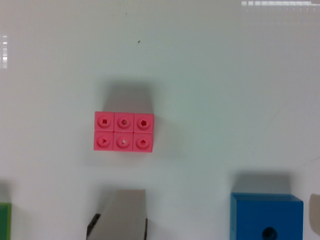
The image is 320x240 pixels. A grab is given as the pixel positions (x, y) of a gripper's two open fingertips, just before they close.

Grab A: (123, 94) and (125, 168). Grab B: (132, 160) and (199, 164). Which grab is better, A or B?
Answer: A

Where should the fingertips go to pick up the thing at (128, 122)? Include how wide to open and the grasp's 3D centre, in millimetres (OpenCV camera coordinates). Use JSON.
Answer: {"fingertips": [[125, 159], [127, 103]], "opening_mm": 61, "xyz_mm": [-37, 13, 330]}

